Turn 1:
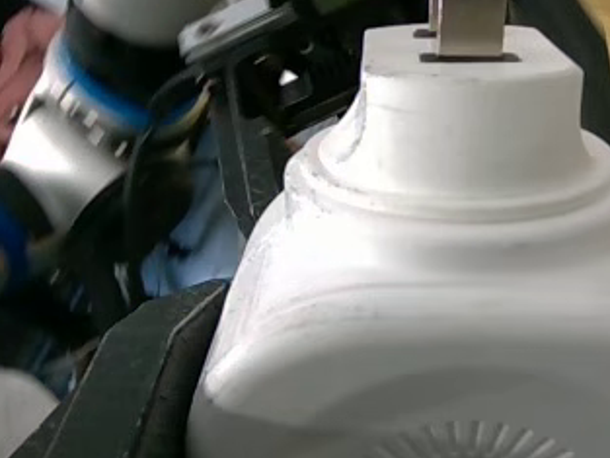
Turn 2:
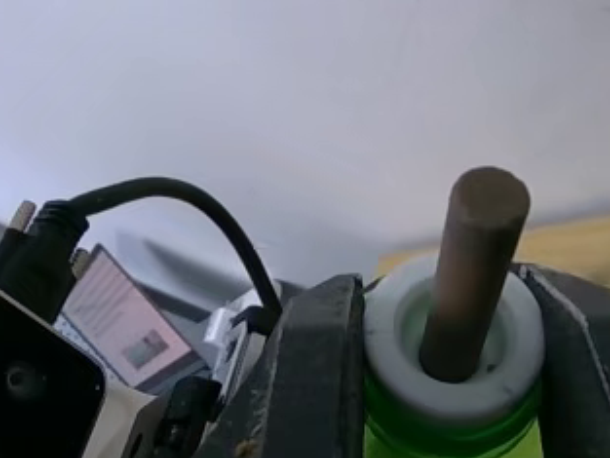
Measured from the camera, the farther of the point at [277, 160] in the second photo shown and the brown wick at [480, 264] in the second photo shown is the point at [277, 160] in the second photo shown.
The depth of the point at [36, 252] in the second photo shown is 19.3 cm.
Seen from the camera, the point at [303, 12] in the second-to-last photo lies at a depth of 17.3 cm.
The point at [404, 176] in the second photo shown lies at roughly 53.6 cm from the camera.
